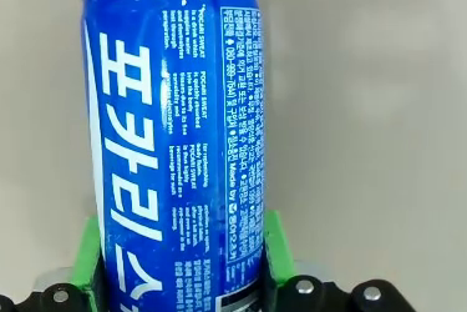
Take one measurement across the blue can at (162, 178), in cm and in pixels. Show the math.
Physical size ≈ 4.3 cm
Opposite edges: (94, 181), (264, 174)
Size in the image = √((264 − 94)² + (181 − 174)²) = 170 px
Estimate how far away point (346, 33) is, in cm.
14.1
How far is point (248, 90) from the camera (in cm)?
10.5
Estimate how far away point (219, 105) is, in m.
0.10
